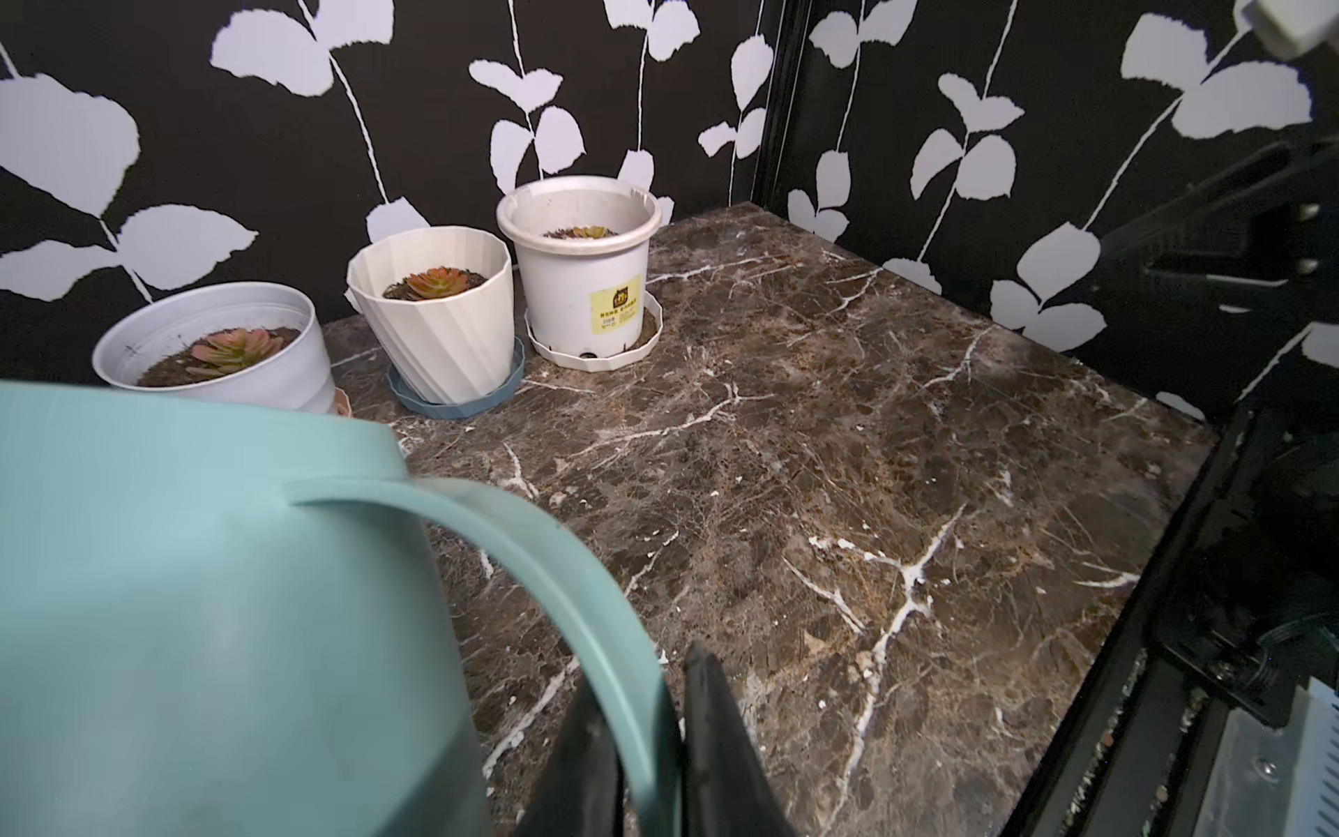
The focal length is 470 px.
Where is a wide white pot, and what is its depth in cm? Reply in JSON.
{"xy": [583, 277], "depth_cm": 45.5}
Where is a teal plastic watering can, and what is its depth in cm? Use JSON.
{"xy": [234, 681], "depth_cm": 7.1}
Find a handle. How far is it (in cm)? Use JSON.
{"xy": [574, 577], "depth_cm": 7.6}
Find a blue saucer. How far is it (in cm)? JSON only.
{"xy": [439, 411], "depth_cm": 45.0}
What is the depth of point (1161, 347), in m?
0.574
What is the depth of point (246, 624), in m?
0.073
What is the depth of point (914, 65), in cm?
68.0
